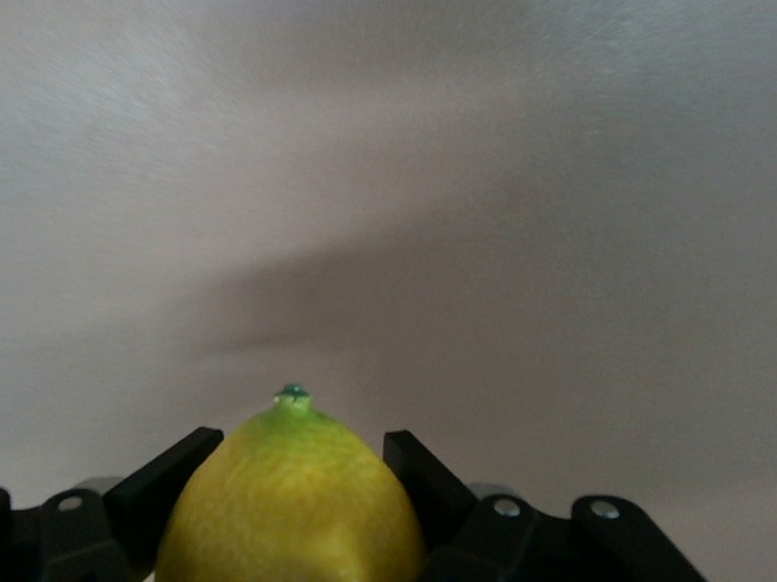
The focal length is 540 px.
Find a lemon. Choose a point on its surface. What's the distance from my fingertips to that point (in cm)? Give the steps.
Where the fingertips would meet: pixel (305, 458), depth ~ 16.4 cm
Lemon: pixel (291, 499), depth ~ 10.3 cm
Ahead = object depth - fingertip depth = 10.3 - 16.4 = -6.1 cm
Right of the fingertips ~ 0.1 cm
Down from the fingertips ~ -1.5 cm
Distance = sqrt(ahead**2 + right**2 + down**2) = sqrt((-6.1)**2 + 0.1**2 + (-1.5)**2) = 6.3 cm
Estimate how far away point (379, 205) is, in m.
0.193
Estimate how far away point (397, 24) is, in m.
0.174
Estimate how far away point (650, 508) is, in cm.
24.5
